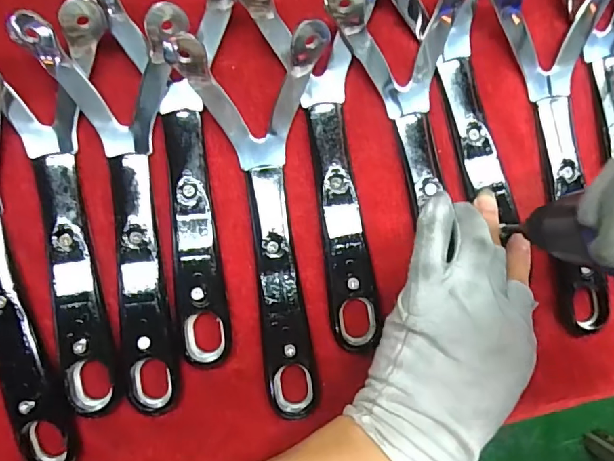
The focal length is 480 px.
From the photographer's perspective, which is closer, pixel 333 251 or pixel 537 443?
pixel 333 251

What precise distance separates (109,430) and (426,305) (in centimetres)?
19.9

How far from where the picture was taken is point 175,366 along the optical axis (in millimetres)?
278

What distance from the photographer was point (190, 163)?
0.279m

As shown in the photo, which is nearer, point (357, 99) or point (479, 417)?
point (479, 417)

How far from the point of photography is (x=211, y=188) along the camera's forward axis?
0.288 meters

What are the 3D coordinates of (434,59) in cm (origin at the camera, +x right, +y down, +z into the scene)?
(7.9, -10.5, 29.7)

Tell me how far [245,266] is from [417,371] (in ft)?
0.392

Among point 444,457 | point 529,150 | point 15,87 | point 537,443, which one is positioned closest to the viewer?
point 444,457

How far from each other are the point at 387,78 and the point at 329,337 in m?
0.162

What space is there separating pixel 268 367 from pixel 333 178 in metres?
0.118

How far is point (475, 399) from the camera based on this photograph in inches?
8.89

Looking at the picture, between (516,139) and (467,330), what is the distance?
14.5 cm

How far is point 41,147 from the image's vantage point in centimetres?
28.0

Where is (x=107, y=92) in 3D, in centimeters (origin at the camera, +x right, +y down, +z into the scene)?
(-11.5, -8.0, 27.7)

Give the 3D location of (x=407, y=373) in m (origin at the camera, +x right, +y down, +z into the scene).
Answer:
(0.048, 0.068, 0.228)

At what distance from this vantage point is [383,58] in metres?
0.289

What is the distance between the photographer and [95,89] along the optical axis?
0.272 meters

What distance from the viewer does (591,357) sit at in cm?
30.3

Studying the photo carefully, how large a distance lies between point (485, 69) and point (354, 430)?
229 mm

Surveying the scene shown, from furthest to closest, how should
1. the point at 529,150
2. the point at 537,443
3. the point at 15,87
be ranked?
the point at 537,443
the point at 529,150
the point at 15,87

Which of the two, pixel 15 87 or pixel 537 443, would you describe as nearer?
pixel 15 87

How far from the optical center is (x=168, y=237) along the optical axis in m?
0.284
